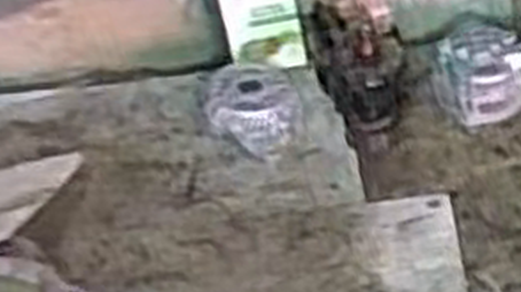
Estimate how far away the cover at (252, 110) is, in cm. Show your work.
Endpoints: (202, 109), (302, 109)
True size ~ 11.9 cm
Size in pixels = 302 - 202 = 100 px
Focal length ~ 1260 px
Depth = focal length * true size / size in pixels = 1260 * 11.9 / 100 = 149.9 cm
